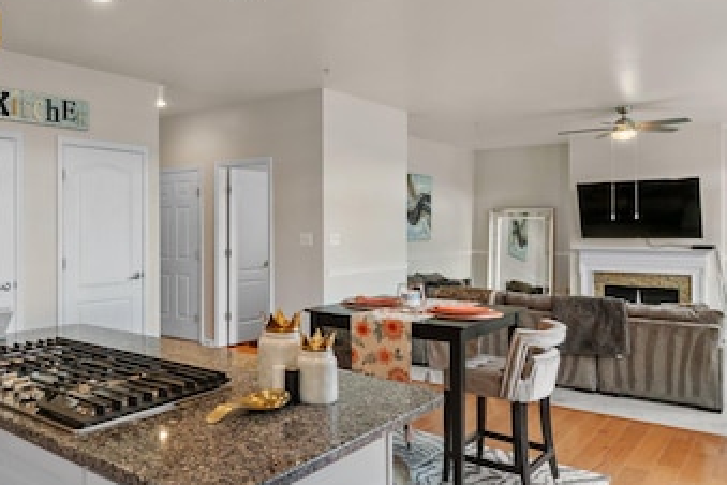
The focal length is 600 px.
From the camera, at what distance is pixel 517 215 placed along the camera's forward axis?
33.5ft

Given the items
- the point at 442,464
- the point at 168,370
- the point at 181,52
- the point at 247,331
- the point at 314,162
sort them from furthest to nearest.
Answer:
the point at 247,331, the point at 314,162, the point at 181,52, the point at 442,464, the point at 168,370

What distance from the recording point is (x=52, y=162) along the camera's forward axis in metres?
4.44

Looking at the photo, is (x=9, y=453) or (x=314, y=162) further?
(x=314, y=162)

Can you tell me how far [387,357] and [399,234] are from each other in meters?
4.03

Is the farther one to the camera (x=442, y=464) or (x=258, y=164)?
(x=258, y=164)

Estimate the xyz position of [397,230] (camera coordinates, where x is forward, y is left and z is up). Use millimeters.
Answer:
(7138, -331, 143)

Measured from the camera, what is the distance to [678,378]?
5096mm

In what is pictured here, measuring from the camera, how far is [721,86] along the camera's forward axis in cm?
642

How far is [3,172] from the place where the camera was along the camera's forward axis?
4088mm

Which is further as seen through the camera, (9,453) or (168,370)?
(168,370)

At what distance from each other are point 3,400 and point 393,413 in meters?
1.05

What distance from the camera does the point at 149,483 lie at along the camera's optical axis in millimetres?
1117

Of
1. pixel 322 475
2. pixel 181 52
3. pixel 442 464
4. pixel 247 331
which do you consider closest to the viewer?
pixel 322 475

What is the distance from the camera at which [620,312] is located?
5.04m

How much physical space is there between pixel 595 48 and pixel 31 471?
188 inches

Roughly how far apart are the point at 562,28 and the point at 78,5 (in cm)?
320

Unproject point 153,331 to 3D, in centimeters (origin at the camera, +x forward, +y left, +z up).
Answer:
(540, 198, -83)

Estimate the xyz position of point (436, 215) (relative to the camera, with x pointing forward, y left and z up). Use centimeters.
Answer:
(970, -103, 43)

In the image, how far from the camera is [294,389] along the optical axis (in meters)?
1.65

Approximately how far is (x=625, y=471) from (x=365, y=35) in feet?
10.3

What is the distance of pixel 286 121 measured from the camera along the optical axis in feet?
19.8

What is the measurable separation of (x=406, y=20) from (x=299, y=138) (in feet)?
7.10
